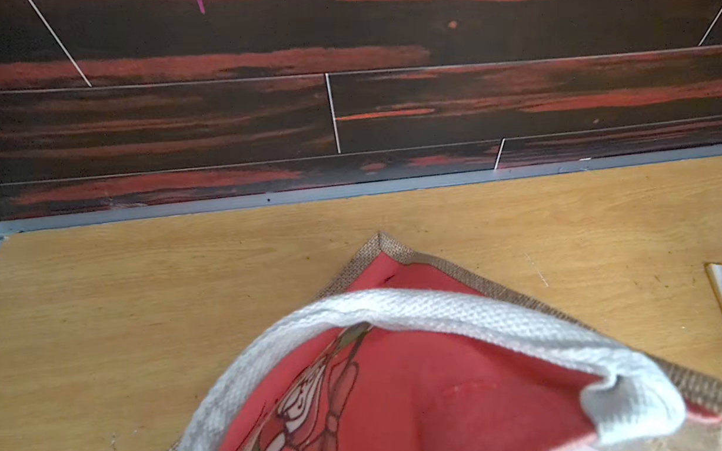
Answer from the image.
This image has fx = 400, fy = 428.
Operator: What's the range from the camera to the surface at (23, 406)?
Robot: 416 millimetres
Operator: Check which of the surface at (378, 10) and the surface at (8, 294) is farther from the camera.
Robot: the surface at (8, 294)
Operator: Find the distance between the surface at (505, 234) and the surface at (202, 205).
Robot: 389 millimetres
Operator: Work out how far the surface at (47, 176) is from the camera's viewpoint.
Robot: 522 millimetres
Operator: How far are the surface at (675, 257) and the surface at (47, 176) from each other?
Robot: 754 millimetres
